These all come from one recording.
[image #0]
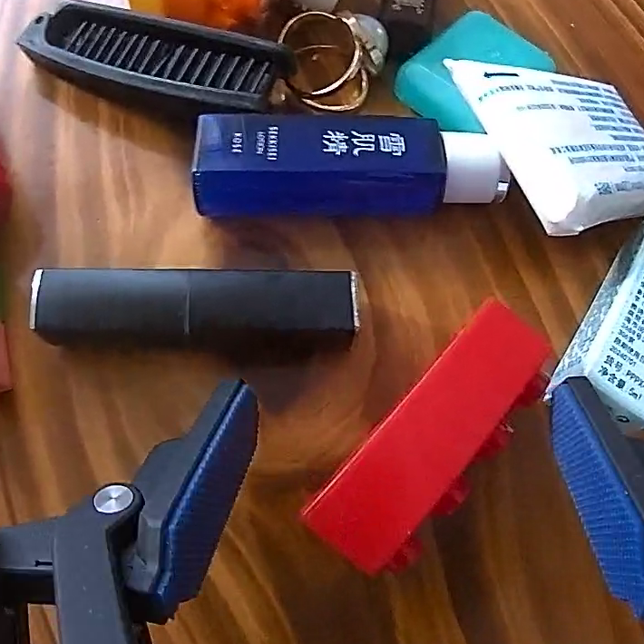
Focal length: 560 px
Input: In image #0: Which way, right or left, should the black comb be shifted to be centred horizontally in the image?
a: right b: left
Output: a
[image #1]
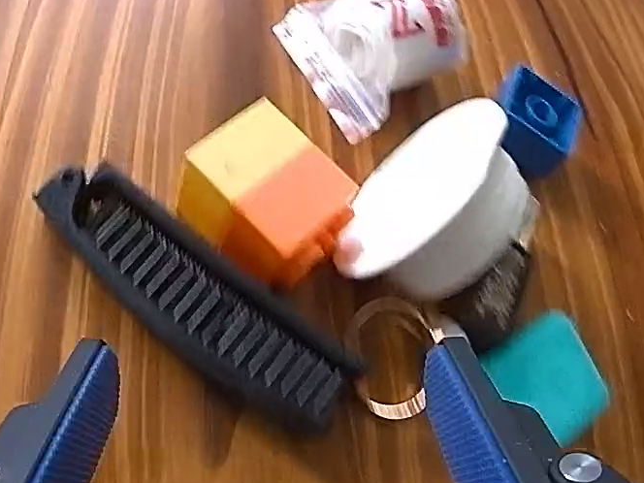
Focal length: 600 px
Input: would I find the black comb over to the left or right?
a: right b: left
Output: b
